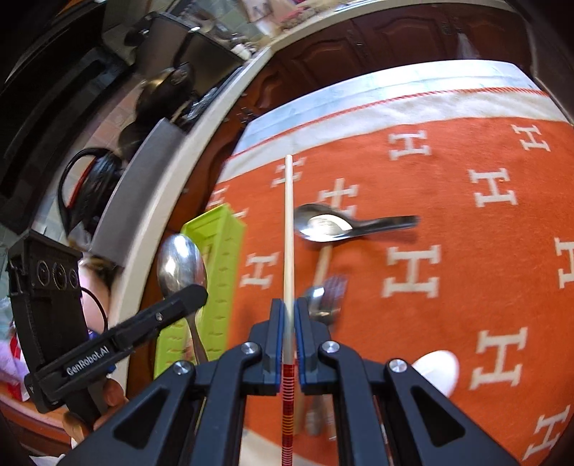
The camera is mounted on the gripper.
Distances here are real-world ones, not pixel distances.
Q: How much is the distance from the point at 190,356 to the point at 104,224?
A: 11.9 in.
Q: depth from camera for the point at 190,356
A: 10.7 in.
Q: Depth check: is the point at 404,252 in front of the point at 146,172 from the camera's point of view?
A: Yep.
